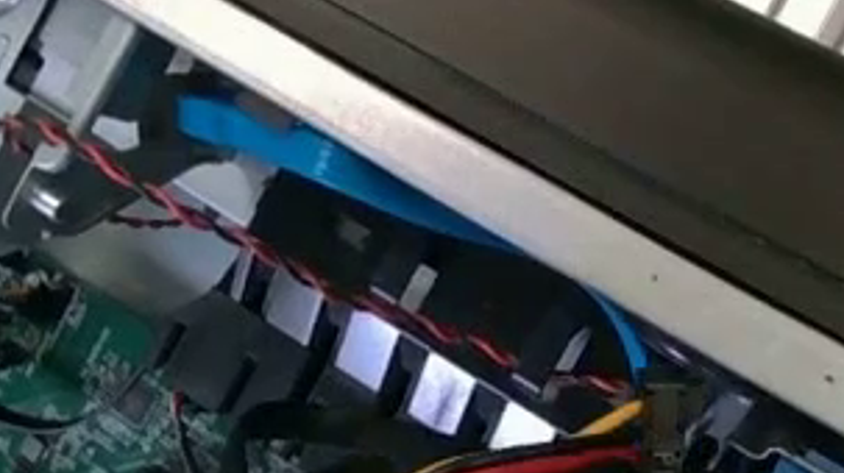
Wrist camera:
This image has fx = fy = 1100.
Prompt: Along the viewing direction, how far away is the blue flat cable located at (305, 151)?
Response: 18.4 cm

